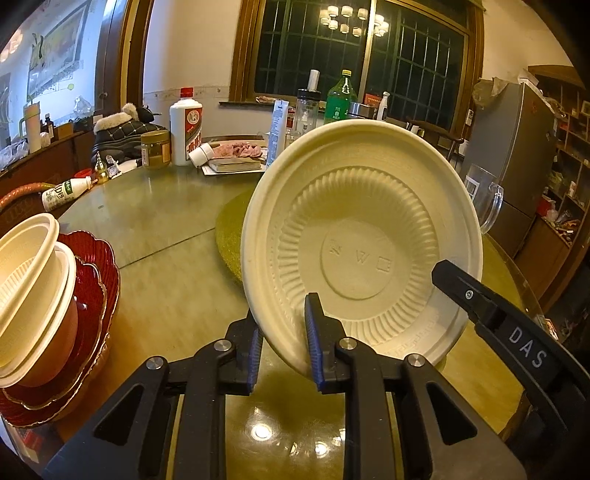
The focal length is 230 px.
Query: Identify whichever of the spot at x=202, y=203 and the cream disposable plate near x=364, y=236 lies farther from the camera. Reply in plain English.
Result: Between the cream disposable plate near x=364, y=236 and the spot at x=202, y=203, the one that lies farther from the camera is the spot at x=202, y=203.
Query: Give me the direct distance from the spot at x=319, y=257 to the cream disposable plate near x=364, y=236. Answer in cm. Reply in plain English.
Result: The distance of the spot at x=319, y=257 from the cream disposable plate near x=364, y=236 is about 3.5cm.
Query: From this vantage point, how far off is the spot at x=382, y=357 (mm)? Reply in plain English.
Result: The distance between the lens and the spot at x=382, y=357 is 73mm.
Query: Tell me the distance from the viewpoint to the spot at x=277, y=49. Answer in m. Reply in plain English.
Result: The spot at x=277, y=49 appears at a camera distance of 1.303m.
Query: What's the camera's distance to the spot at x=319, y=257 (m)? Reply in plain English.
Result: In this image, the depth of the spot at x=319, y=257 is roughly 0.143m.
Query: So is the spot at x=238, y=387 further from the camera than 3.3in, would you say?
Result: no
